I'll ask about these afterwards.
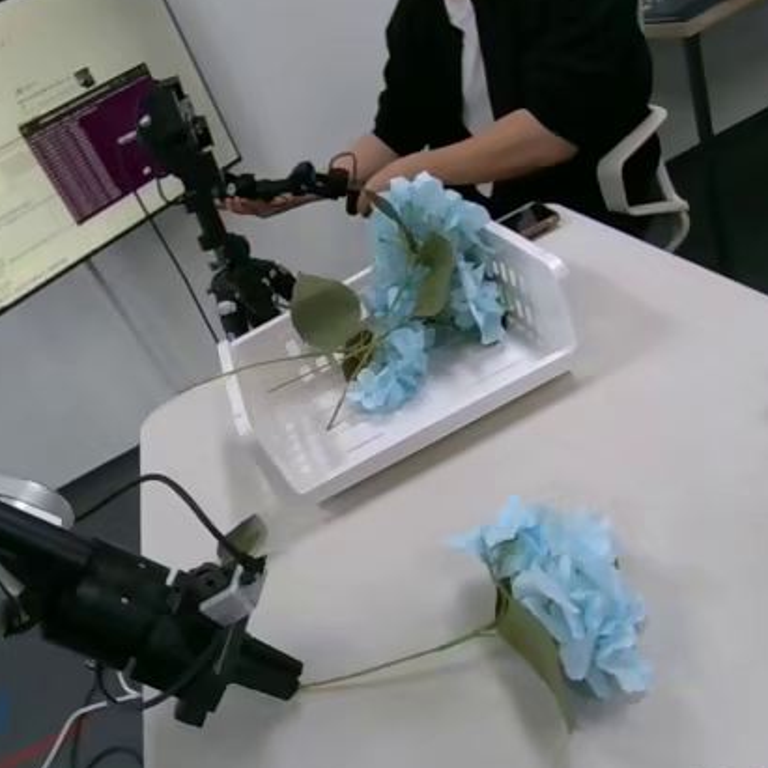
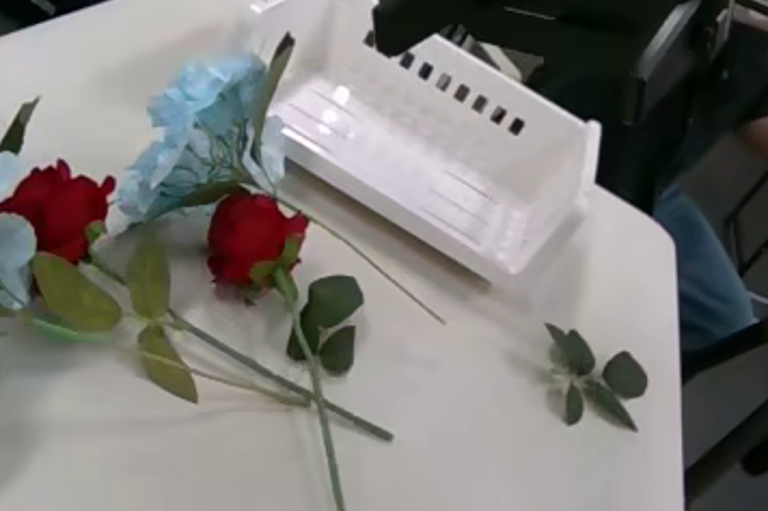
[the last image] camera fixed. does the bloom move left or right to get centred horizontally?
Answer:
Right
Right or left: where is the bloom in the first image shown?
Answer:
Right
